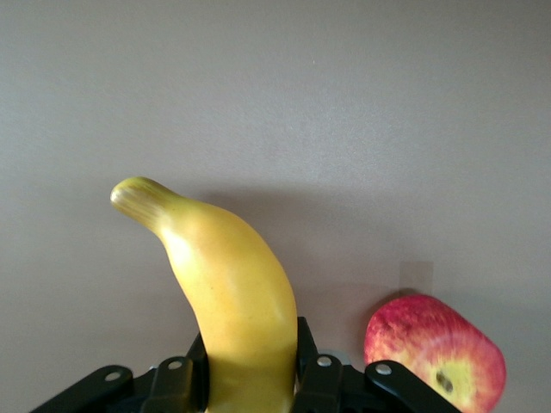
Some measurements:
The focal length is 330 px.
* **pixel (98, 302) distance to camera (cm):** 23.4
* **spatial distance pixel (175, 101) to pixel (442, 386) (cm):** 23.4
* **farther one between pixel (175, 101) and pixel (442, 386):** pixel (175, 101)
